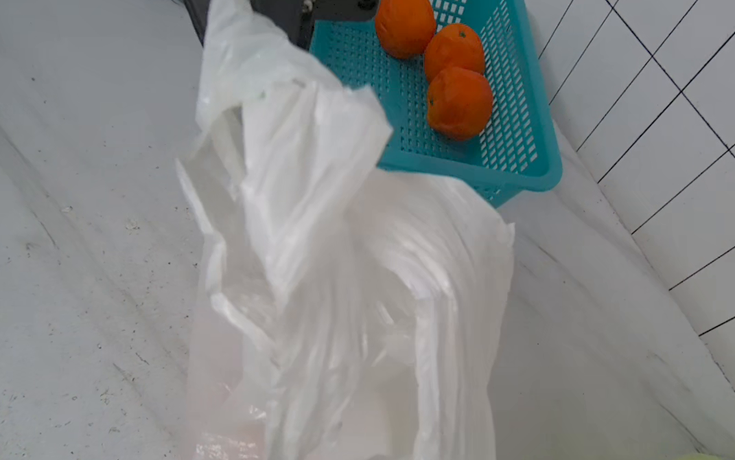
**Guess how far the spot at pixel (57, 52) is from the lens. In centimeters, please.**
It's roughly 49.9 centimeters from the lens.

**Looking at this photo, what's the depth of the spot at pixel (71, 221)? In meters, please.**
The depth is 0.405 meters.

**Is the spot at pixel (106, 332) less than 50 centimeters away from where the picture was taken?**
Yes.

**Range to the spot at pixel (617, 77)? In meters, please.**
Close to 0.541 meters.

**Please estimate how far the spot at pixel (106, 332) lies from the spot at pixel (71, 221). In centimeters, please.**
It's about 10.0 centimeters.

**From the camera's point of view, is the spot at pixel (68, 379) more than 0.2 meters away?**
Yes.

